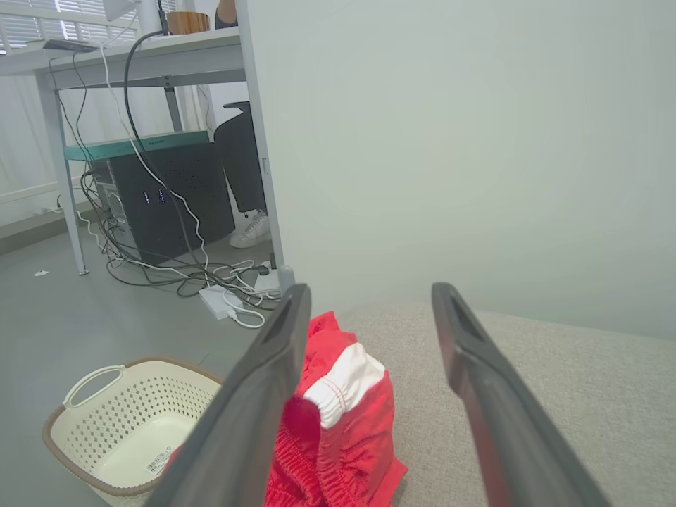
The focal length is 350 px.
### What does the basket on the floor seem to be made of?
It seems to be made of molded plastic.

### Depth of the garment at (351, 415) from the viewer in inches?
It's 7.2 in away.

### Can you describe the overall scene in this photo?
Two gripper fingers reach over a red and white piece of fabric lying near a cream basket. A plain pale panel stands behind a beige textured surface on the right. On the left, a desk stands over a dark computer case and a tangle of cables on a grey floor.

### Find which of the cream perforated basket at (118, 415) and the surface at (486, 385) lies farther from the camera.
That's the cream perforated basket at (118, 415).

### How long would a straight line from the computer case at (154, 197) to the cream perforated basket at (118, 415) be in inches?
About 42.3 in apart.

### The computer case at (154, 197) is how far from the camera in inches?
Its depth is about 62.1 in.

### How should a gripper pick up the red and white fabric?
It should pinch a raised fold of the cloth and lift slowly so the fabric does not slip or snag.

